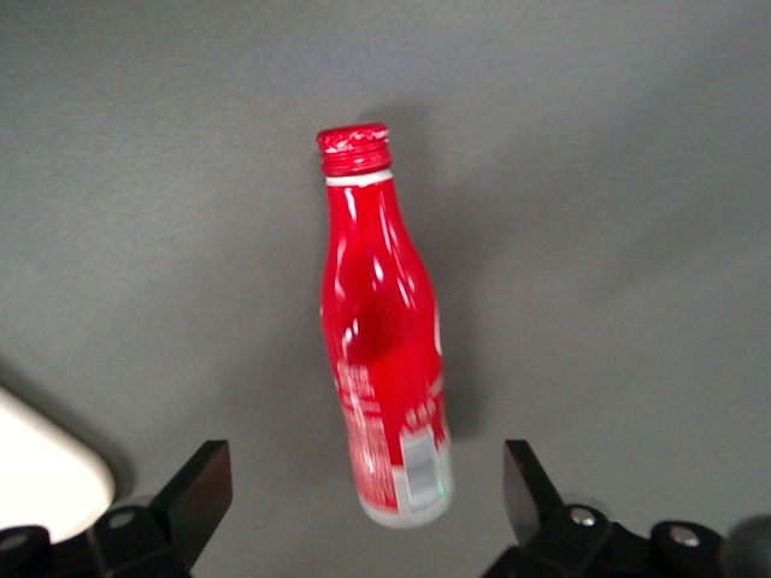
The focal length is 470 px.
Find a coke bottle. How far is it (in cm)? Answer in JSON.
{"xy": [378, 301], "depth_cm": 18.1}
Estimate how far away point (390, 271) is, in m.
0.180
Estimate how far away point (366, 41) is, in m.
0.187
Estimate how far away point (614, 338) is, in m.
0.239
